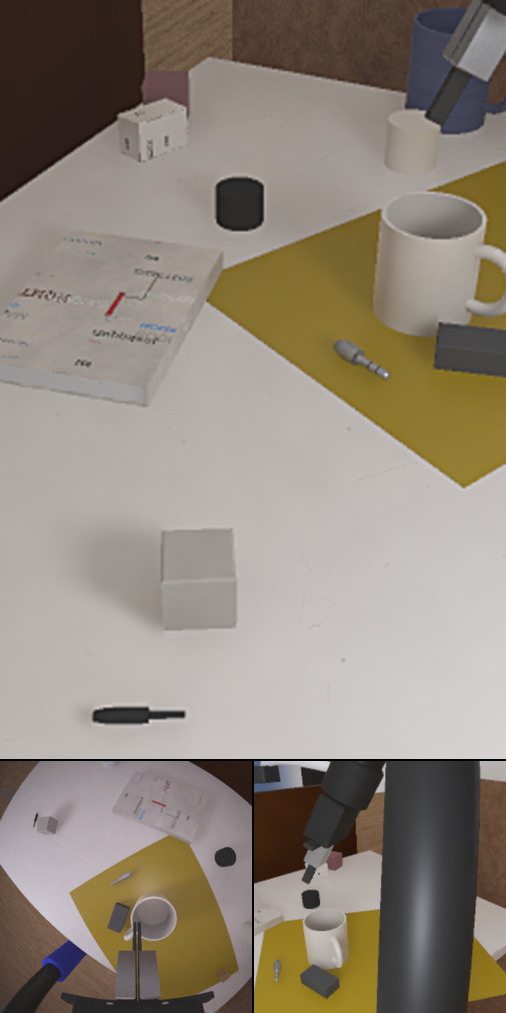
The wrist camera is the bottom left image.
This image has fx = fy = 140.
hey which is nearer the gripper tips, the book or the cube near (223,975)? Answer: The book.
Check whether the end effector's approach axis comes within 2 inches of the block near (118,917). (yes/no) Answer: No.
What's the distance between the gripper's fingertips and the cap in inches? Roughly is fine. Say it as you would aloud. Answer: Ten inches.
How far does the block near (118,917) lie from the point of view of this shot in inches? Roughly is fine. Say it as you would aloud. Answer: Twelve inches.
